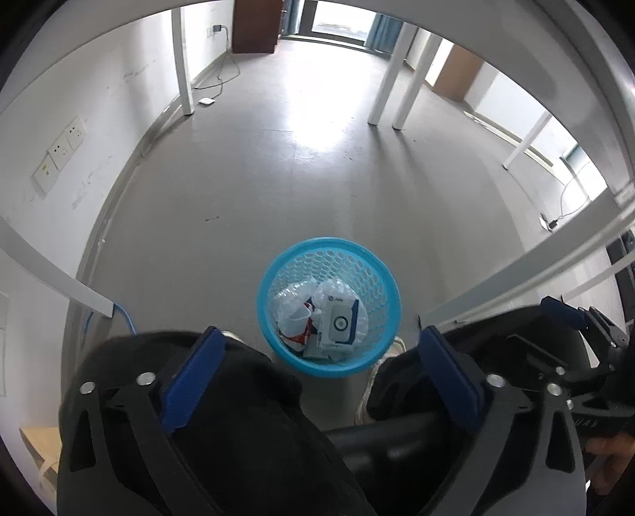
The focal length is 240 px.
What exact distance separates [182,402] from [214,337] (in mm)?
40

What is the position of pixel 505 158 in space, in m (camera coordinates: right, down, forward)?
(1.592, -0.891, 1.496)

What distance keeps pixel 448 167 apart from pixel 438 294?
78.7 centimetres

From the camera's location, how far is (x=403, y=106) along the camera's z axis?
104.0 cm

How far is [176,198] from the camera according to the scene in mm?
748

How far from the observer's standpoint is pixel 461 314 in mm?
524

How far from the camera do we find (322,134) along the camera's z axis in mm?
1033

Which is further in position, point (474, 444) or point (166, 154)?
point (166, 154)

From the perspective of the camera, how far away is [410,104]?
3.337 feet

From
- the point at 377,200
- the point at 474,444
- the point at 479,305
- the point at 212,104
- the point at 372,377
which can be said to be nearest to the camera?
the point at 474,444

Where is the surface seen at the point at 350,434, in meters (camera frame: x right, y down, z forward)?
(0.031, 0.176, 0.203)

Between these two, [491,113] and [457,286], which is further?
[491,113]

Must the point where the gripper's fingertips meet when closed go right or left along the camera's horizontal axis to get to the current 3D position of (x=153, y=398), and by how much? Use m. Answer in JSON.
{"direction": "left", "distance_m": 0.055}

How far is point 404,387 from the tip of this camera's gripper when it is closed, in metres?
0.356

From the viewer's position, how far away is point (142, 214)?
69.5cm

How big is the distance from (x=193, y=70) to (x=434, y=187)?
63.22 inches

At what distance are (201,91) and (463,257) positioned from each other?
5.578 ft

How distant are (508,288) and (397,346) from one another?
1.090 ft

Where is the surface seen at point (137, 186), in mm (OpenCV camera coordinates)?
(-738, -306, 740)

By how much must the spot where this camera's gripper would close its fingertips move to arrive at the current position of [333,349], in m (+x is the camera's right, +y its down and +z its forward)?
(0.027, 0.143, 0.344)

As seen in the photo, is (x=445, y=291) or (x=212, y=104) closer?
(x=445, y=291)

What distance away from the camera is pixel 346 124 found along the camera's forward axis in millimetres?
1110

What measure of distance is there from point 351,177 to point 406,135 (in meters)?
0.586

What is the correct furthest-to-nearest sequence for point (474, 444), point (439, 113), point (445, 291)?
point (439, 113) → point (445, 291) → point (474, 444)

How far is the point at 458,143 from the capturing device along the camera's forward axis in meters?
1.317

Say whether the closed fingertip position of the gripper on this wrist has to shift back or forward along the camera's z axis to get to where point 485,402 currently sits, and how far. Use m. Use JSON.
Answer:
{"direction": "back", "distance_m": 0.075}

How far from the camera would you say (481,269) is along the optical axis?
2.787 feet
